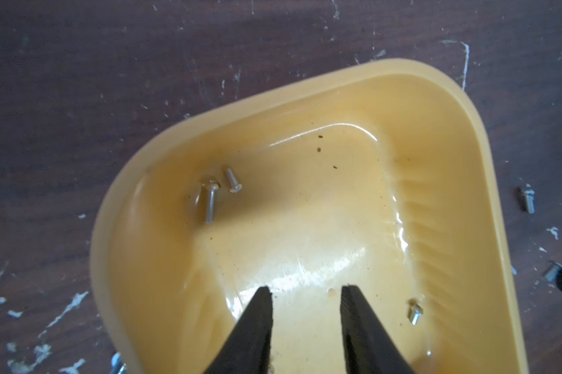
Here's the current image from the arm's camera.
Input: Which direction and how far sideways to align the fingertips with the screw near (235, 186)? Measure in cm.
Output: left 4.2
Input: How much further along its pointing direction must the tool tip go to reach the level of the screw near (235, 186)? Measure in cm.
Output: 5.8
Input: Find the gripper-frame vertical offset from the pointing axis to the screw near (235, 186). Measure in cm.
Output: up 1.6
